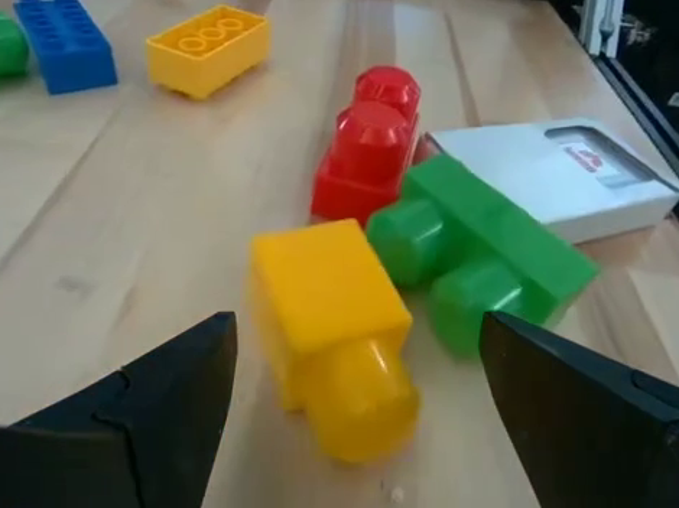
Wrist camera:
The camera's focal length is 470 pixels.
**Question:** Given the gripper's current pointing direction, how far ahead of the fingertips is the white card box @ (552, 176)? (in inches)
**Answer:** 3.3

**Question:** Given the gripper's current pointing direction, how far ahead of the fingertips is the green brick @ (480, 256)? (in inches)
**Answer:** 1.3

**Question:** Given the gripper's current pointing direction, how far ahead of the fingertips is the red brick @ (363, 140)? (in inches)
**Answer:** 2.6

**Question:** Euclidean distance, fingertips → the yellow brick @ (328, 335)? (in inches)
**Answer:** 0.4

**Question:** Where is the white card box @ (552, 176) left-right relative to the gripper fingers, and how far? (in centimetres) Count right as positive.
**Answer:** 7.9

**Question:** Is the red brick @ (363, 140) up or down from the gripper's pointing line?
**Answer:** up

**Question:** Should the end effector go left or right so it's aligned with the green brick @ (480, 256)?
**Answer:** right

